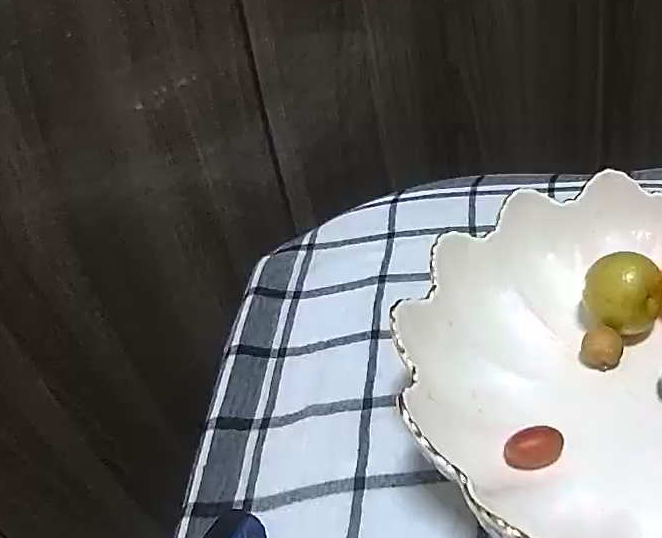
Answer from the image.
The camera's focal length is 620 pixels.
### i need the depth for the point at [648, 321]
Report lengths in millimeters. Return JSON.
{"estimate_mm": 307}

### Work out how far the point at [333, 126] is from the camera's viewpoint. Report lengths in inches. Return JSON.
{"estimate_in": 21.3}

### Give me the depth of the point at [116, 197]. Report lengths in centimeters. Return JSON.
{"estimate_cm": 45.8}

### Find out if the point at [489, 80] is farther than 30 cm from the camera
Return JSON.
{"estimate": true}

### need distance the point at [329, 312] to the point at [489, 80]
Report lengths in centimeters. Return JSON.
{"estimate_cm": 34.7}

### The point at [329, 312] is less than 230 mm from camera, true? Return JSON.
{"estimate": false}

